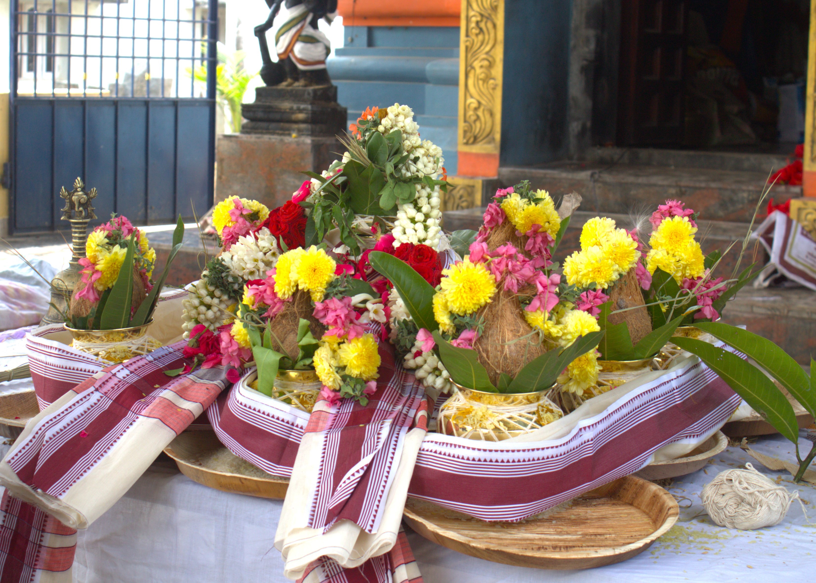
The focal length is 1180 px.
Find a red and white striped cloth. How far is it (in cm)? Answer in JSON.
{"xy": [353, 479], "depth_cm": 123.7}
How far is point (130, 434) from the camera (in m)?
1.365
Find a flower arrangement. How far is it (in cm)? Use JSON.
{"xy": [379, 184], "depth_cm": 155.5}
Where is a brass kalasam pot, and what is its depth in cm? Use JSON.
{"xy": [495, 413], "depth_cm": 128.6}
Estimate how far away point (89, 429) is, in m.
1.378
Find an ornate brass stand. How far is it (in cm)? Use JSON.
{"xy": [78, 237], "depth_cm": 185.7}
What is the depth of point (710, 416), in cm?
144.0
